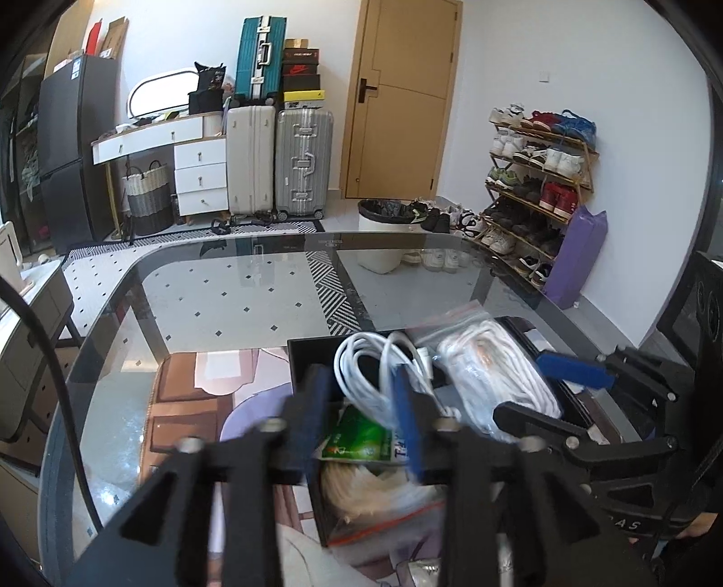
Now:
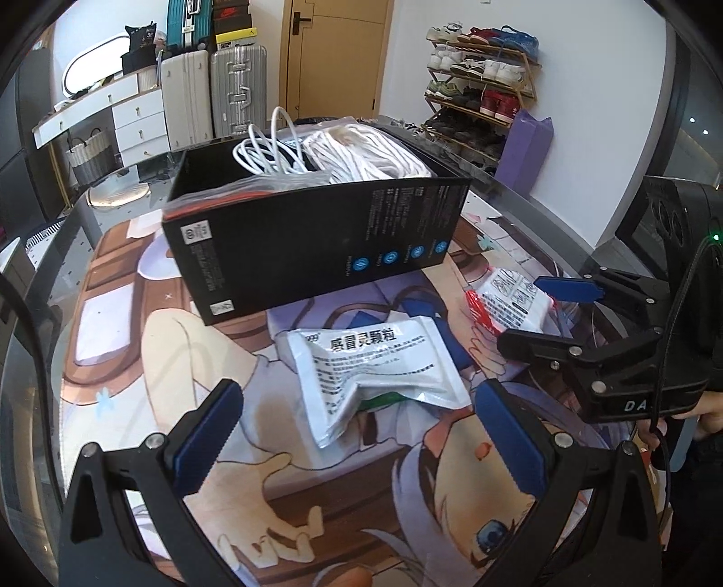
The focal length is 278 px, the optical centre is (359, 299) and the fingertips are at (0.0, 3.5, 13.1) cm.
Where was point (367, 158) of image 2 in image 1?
[508, 388]
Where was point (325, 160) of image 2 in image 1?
[464, 384]
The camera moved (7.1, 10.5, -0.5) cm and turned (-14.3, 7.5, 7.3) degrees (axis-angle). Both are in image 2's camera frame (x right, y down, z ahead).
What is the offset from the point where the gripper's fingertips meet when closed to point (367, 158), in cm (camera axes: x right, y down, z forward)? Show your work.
Match in image 1: (508, 388)
Lens distortion: too large to triangulate
Estimated depth ~ 17.3 cm
Right of the camera ~ 0.5 cm
Down from the camera ~ -9.7 cm
Offset = (right, down, depth) - fingertips = (0.5, -9.7, 17.3) - (0.0, 3.5, 13.1) = (0.5, -13.2, 4.2) cm
Between the fingers? no
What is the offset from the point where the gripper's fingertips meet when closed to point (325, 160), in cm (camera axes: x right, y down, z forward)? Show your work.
Match in image 1: (464, 384)
Lens distortion: too large to triangulate
Estimated depth ~ 16.9 cm
Right of the camera ~ -2.3 cm
Down from the camera ~ -9.4 cm
Offset = (right, down, depth) - fingertips = (-2.3, -9.4, 16.9) - (0.0, 3.5, 13.1) = (-2.3, -12.9, 3.8) cm
Between the fingers? no
